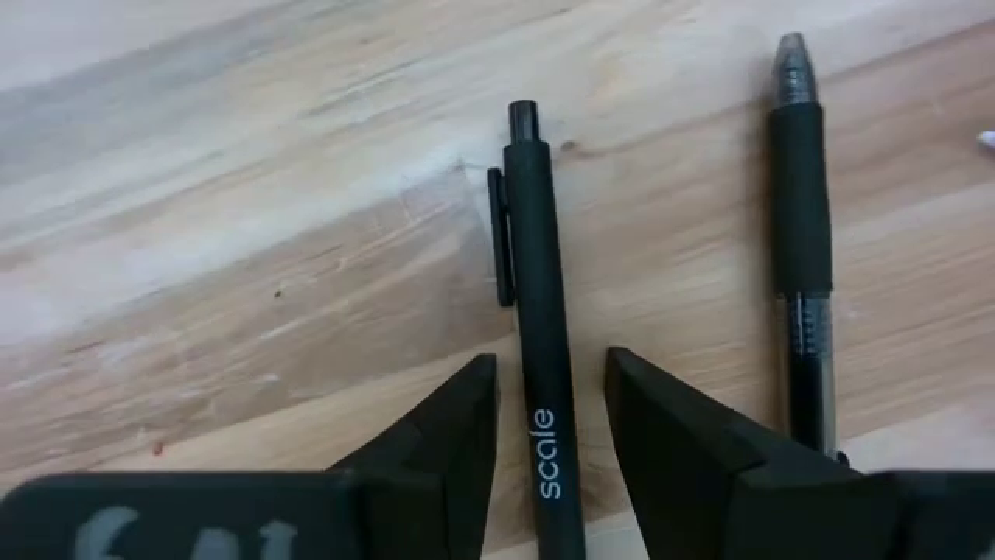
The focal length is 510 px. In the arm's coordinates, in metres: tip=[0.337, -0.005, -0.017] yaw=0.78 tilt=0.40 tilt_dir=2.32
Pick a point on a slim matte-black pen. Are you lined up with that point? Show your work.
Slim matte-black pen: at (537, 296)
Spot straight below the gripper: (549, 372)
Error right in the picture ≈ -0.004 m
Error up in the picture ≈ 0.016 m
Picture right, in the arm's axes = (cos(yaw), sin(yaw)) = (cos(0.78), sin(0.78)) = (0.711, 0.703)
Picture up, in the arm's axes = (-sin(yaw), cos(yaw)) = (-0.703, 0.711)
Move = error right * picture right + error up * picture up = -0.004 * (0.711, 0.703) + 0.016 * (-0.703, 0.711) = (-0.014, 0.009) m
Goal = tip + move = (0.337, -0.005) + (-0.014, 0.009) = (0.323, 0.004) m
Length of the move = sqrt((-0.014)^2 + 0.009^2) = 0.017 m
Lined up (within 0.02 m)? 0.017 < 0.02, so yes
